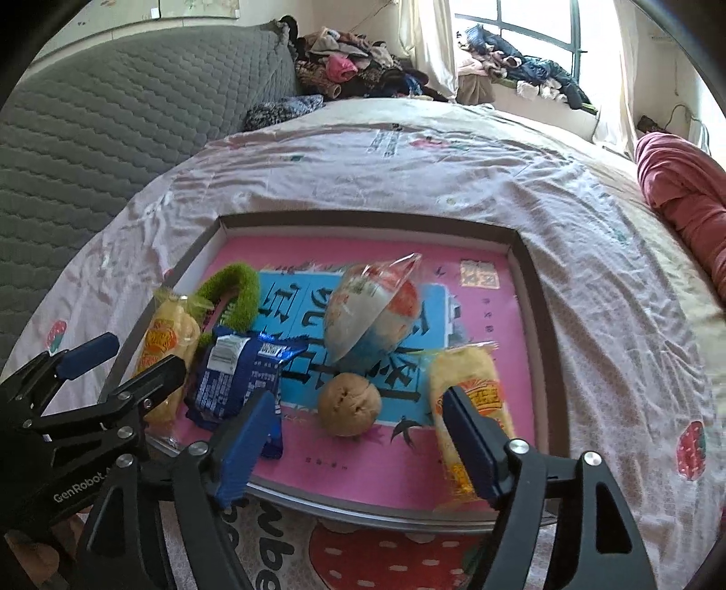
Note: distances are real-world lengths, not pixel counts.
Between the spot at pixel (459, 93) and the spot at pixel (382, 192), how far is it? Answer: 2.153 m.
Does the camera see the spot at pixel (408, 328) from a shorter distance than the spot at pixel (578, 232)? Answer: Yes.
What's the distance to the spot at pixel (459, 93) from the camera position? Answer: 1.540 m.
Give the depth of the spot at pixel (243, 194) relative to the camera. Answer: 0.330 m.
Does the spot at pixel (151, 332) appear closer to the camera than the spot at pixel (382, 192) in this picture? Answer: Yes.
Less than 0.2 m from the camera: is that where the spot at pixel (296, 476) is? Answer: Yes.
